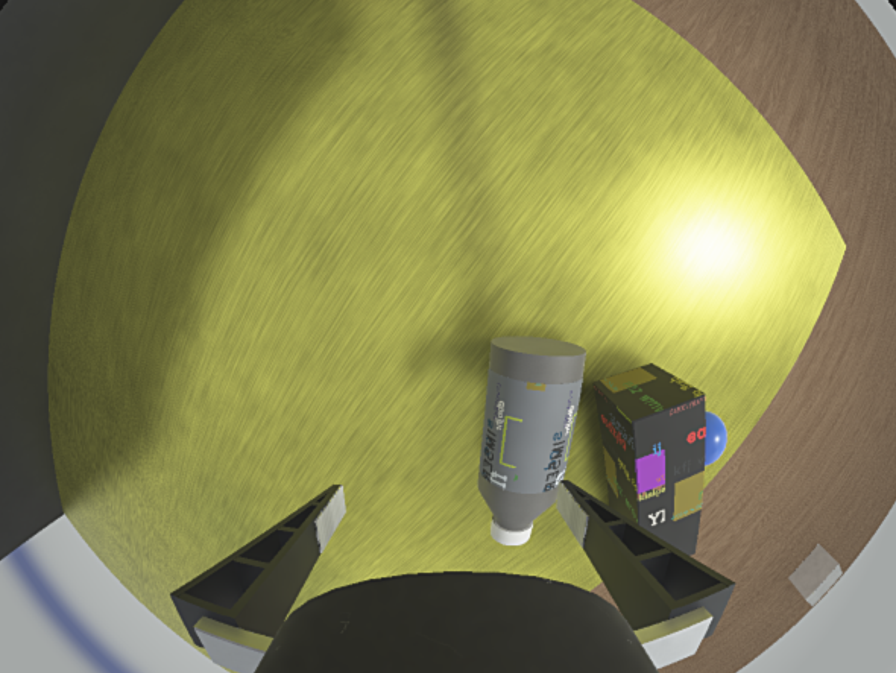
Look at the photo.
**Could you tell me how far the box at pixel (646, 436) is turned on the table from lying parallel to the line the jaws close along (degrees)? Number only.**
74

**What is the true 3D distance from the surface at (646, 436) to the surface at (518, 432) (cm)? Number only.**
7.1

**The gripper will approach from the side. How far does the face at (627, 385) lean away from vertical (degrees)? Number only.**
0

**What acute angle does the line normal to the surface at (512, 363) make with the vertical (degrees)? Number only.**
38

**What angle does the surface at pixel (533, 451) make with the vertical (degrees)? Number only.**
90

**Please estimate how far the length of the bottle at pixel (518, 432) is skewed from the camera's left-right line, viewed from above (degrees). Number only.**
87

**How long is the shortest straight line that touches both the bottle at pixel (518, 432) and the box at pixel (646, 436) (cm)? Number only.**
1.9

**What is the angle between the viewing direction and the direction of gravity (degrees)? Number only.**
11

